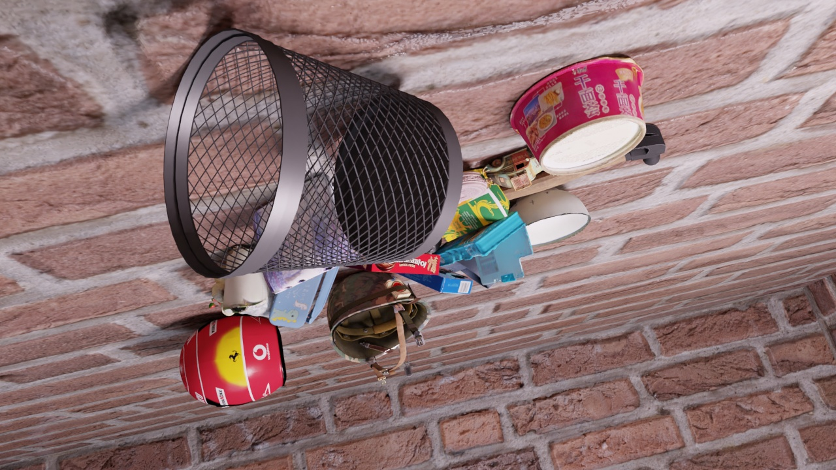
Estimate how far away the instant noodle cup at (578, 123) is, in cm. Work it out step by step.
Opposite edges: (510, 115), (644, 116)
True size ≈ 17.5 cm
Apparent size = √((644 - 510)² + (116 - 115)²) = 134 px
Focal length ≈ 600 px
Depth = focal length · true size / apparent size = 600 · 17.5 / 134 = 78.4 cm
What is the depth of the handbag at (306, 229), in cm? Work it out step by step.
Opposite edges: (264, 274), (347, 238)
True size ≈ 13.0 cm
Apparent size = √((347 - 264)² + (274 - 238)²) = 90 px
Depth = focal length · true size / apparent size = 600 · 13.0 / 90 = 86.7 cm
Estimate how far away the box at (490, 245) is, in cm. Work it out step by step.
Opposite edges: (441, 267), (526, 226)
True size ≈ 16.7 cm
Apparent size = √((526 - 441)² + (267 - 226)²) = 94 px
Depth = focal length · true size / apparent size = 600 · 16.7 / 94 = 106.6 cm
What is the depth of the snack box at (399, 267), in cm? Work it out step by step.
Opposite edges: (349, 267), (440, 266)
True size ≈ 16.3 cm
Apparent size = √((440 - 349)² + (267 - 266)²) = 91 px
Depth = focal length · true size / apparent size = 600 · 16.3 / 91 = 107.5 cm
